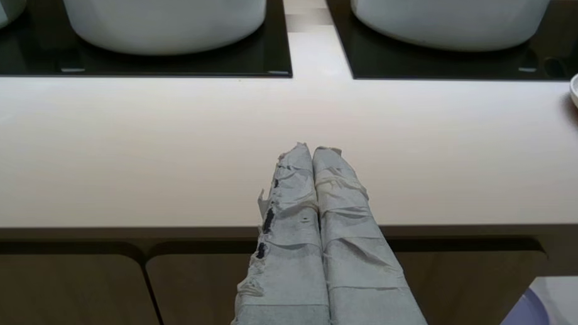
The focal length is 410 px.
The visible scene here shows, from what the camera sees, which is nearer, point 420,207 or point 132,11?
point 420,207

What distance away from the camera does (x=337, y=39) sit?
26.86 inches

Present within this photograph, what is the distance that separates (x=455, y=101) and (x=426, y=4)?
16.4 cm

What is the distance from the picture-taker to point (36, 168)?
411 millimetres

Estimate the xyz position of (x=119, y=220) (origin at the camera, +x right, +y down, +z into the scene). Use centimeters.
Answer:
(-15.1, 5.3, 36.1)

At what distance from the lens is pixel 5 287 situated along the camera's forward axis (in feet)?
1.29

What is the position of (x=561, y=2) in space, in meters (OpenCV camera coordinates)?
(0.546, -0.319, 0.853)

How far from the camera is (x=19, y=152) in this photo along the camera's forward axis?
432 mm

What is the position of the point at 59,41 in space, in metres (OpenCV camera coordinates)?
(-0.357, -0.188, 0.640)

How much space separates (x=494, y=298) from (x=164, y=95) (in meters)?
0.46

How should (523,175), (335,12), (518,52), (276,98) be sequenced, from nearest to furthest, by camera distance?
1. (523,175)
2. (276,98)
3. (518,52)
4. (335,12)

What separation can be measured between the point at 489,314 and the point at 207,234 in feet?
1.12

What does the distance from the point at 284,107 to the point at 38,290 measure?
13.24 inches

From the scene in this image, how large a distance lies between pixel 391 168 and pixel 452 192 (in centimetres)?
6.3

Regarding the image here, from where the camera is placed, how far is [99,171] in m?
0.41

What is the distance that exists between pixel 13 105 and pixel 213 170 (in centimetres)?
28.7

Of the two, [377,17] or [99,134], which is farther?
[377,17]

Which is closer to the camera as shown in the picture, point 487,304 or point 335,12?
point 487,304

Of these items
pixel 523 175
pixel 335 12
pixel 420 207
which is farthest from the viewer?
pixel 335 12

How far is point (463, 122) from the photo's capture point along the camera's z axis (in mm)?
505

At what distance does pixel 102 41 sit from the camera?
0.59m

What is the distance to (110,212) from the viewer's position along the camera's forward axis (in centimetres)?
36.7

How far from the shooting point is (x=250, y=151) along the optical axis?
445 mm
